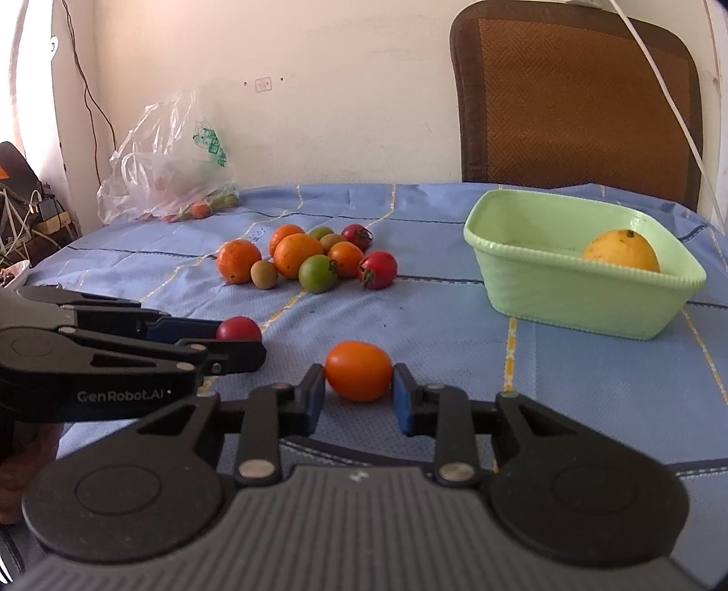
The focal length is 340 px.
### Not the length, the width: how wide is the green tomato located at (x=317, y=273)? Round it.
Maybe 3 cm.

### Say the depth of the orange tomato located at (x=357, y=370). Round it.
It's about 14 cm away.

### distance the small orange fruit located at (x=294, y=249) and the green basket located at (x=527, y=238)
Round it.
Looks like 22 cm.

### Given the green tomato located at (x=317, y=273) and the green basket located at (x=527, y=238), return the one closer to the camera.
The green tomato, by the look of it.

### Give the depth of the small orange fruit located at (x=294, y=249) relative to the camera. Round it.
The depth is 26 cm.

